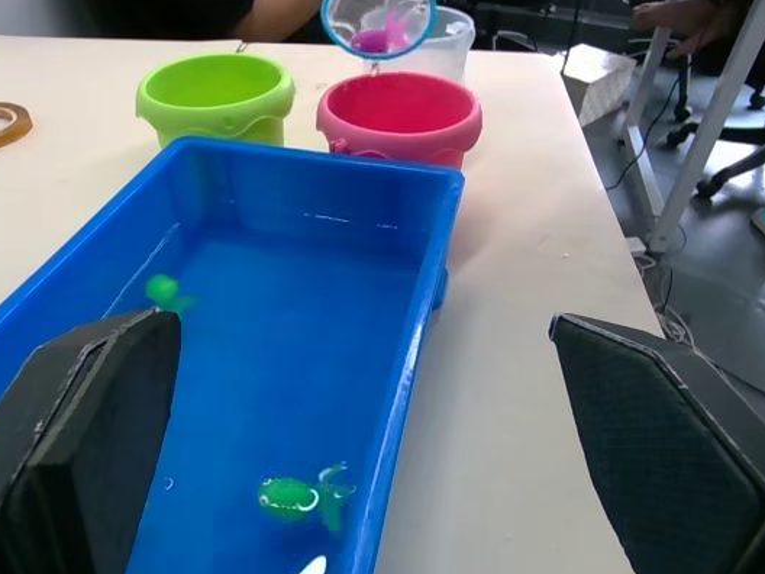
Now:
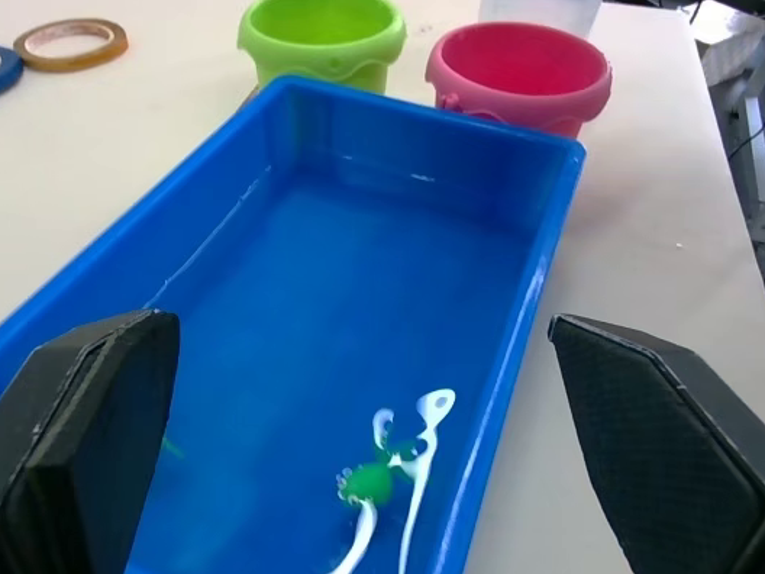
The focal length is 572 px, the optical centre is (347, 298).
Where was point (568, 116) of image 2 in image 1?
[446, 148]
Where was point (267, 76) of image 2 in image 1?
[167, 139]
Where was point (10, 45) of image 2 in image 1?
out of view
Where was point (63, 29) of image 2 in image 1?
out of view
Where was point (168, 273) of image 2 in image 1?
hidden
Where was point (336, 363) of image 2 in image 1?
[254, 396]
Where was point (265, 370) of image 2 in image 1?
[185, 412]
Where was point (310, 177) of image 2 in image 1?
[218, 229]
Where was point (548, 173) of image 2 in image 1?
[434, 200]
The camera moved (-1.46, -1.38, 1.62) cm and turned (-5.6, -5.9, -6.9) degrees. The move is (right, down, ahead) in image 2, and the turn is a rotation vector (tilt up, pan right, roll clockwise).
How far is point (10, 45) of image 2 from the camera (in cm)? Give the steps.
Match in image 1: out of view, so can't triangulate
Depth by eye: about 53.4 cm
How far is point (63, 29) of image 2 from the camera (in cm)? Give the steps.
Match in image 1: out of view, so can't triangulate
Depth by eye: about 54.9 cm
